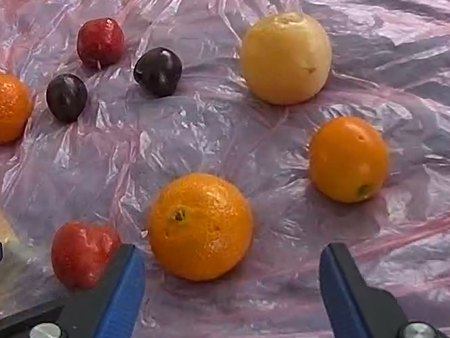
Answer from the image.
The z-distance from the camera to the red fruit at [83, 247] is 166 mm.
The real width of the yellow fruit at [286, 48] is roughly 48 mm.
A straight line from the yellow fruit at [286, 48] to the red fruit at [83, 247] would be 137 mm long.
